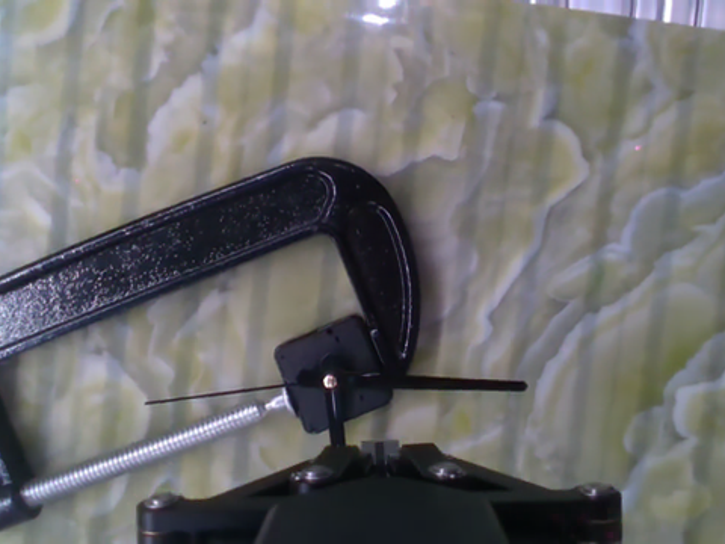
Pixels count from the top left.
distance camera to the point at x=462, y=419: 42 cm
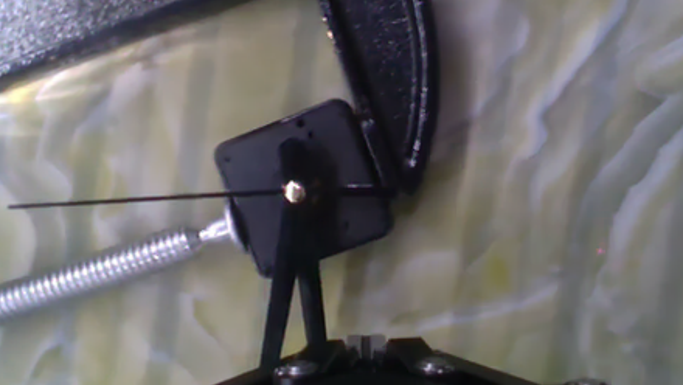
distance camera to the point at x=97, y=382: 30 cm
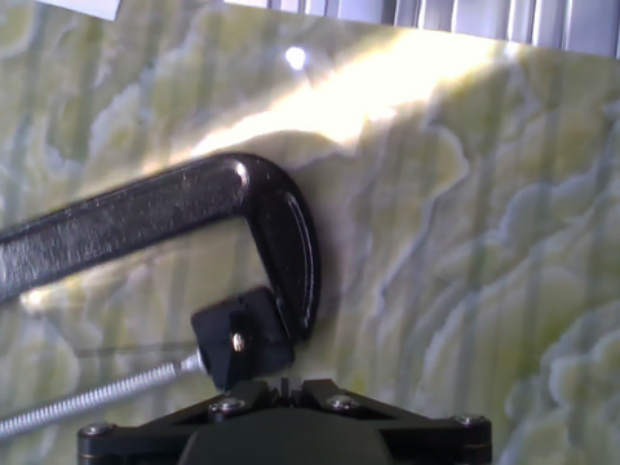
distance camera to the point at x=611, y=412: 40 cm
